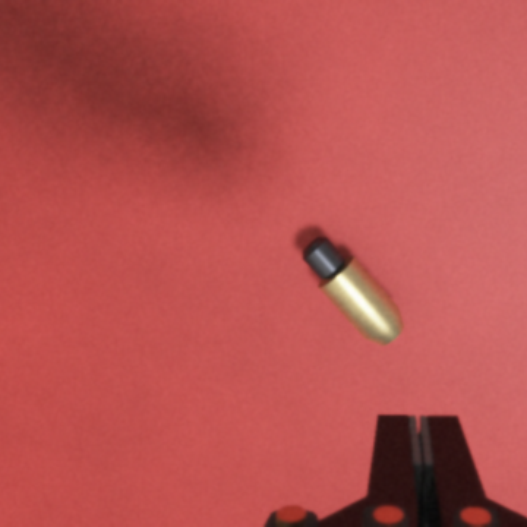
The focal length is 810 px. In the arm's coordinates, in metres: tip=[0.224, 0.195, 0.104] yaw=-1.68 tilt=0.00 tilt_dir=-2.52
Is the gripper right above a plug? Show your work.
Plug: pixel (354, 292)
Where the gripper would land: (395, 259)
Gap right in the image ≈ -0.015 m
Gap up in the image ≈ -0.008 m
Image right, in the arm's axes = (cos(yaw), sin(yaw)) = (cos(-1.68), sin(-1.68)) = (-0.109, -0.994)
Image up, in the arm's axes = (-sin(yaw), cos(yaw)) = (0.994, -0.109)
Move = gap right × image right + gap up × image up = -0.015 × (-0.109, -0.994) + (-0.008) × (0.994, -0.109) = (-0.006, 0.016) m
Goal = tip + move = (0.224, 0.195) + (-0.006, 0.016) = (0.218, 0.211) m
Distance to move = √((-0.006)² + 0.016²) = 0.017 m
Lined up (within 0.02 m)? 0.017 < 0.02, so yes
